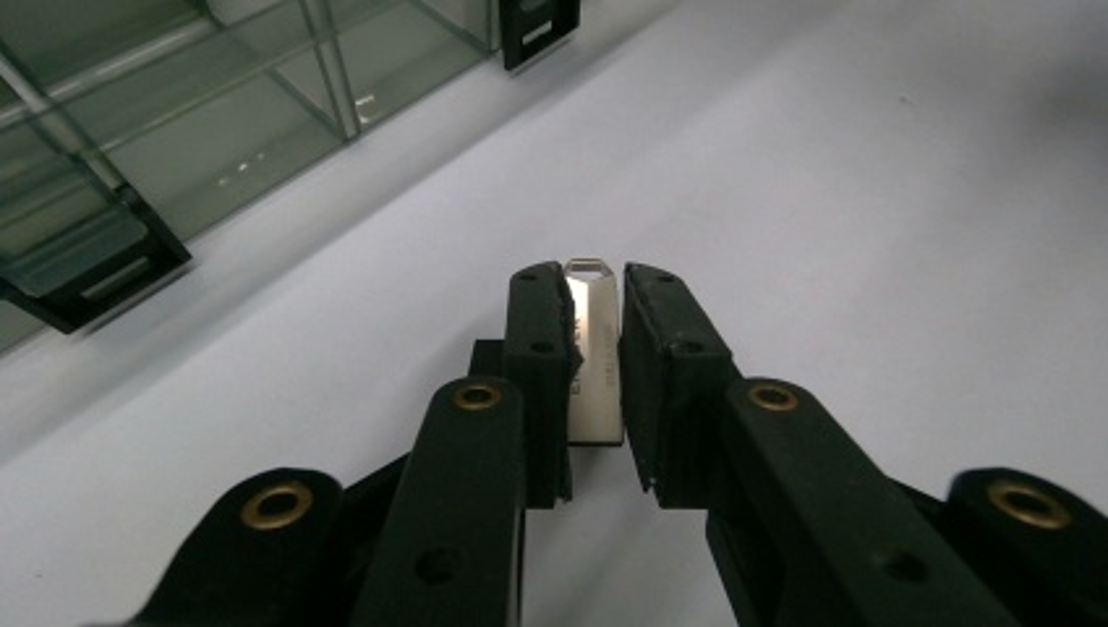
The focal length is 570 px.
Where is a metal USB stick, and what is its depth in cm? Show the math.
Location: (597, 353)
Opposite edges: (592, 259), (596, 445)
Size in pixels = sqrt((596 - 592)**2 + (445 - 259)**2) = 186 px
Real size ~ 3.5 cm
Distance from the camera = focal length * real size / size in pixels = 570 * 3.5 / 186 = 10.7 cm
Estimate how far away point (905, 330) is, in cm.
13.3
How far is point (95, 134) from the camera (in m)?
0.093
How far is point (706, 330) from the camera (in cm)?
8.1
